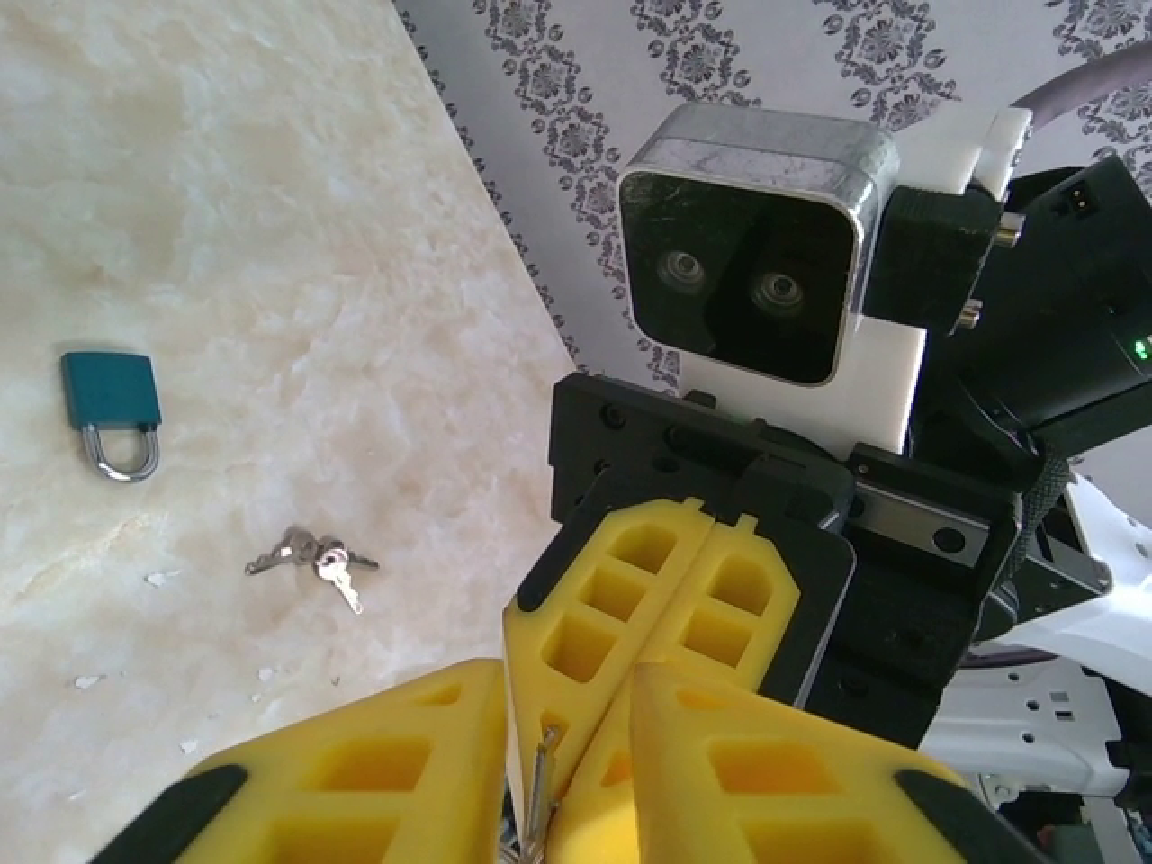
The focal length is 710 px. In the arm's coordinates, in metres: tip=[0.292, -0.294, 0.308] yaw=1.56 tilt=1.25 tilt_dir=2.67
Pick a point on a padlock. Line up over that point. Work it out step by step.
Padlock: at (110, 387)
Spot straight below the gripper: left of the image
Error right in the image: about 0.005 m
Error up in the image: about 0.171 m
Image right, in the arm's axes = (cos(yaw), sin(yaw)) = (cos(1.56), sin(1.56)) = (0.011, 1.000)
Image up, in the arm's axes = (-sin(yaw), cos(yaw)) = (-1.000, 0.011)
Move = error right * image right + error up * image up = 0.005 * (0.011, 1.000) + 0.171 * (-1.000, 0.011) = (-0.171, 0.007) m
New position = tip + move = (0.292, -0.294) + (-0.171, 0.007) = (0.121, -0.287) m
Distance to move = sqrt((-0.171)^2 + 0.007^2) = 0.171 m
Lined up already (within 0.02 m)? 0.171 >= 0.02, so no
